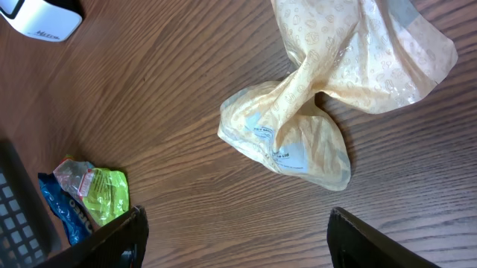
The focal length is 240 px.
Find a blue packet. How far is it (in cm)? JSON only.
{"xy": [67, 209], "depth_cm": 50.1}
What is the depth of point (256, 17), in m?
0.234
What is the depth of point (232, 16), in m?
0.245
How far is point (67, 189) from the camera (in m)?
0.424
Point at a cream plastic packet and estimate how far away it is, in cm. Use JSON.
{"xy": [371, 56], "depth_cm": 16.3}
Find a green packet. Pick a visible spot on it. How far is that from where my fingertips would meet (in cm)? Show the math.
Where the fingertips would meet: pixel (235, 221), depth: about 9.5 cm
Green packet: pixel (103, 193), depth: about 41.7 cm
Ahead = object depth - fingertip depth = 41.7 - 9.5 = 32.2 cm
Right of the fingertips: about -23.1 cm
Down from the fingertips: about 7.0 cm
Total distance = sqrt(ahead^2 + right^2 + down^2) = sqrt(32.2^2 + (-23.1)^2 + 7.0^2) = 40.2 cm
